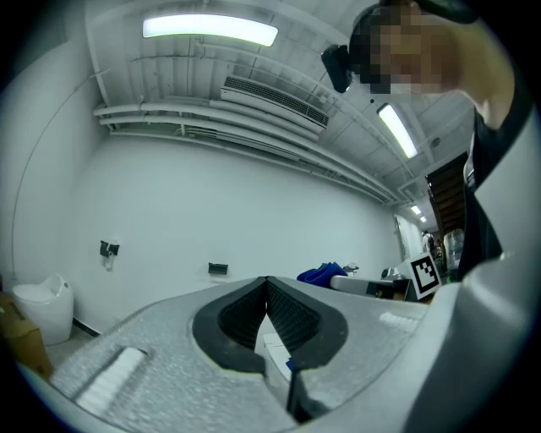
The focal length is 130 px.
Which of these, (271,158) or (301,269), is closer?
(301,269)

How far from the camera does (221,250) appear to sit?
3.873ft

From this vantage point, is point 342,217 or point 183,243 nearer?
point 183,243

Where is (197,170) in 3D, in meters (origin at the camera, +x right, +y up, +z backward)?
(-0.822, 0.512, -1.378)

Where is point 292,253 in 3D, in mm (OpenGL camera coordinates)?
(297, -465, -1426)

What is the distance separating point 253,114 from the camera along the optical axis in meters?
1.232

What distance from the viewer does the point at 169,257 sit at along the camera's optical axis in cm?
98.1

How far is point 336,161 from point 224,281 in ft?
7.597

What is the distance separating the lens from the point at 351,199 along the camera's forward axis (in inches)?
89.59

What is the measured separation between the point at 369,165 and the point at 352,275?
2096mm

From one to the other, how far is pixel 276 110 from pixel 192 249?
1725 mm

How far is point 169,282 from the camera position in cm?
90.5

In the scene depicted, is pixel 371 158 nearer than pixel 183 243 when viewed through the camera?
No

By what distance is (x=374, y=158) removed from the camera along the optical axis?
187.4cm

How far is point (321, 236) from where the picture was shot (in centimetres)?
166.6

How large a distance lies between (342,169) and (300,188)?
0.800 meters

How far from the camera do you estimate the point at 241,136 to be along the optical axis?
1.515m

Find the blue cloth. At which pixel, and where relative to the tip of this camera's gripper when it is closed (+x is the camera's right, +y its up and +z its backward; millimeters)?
[321,273], offset (86, -49, -85)
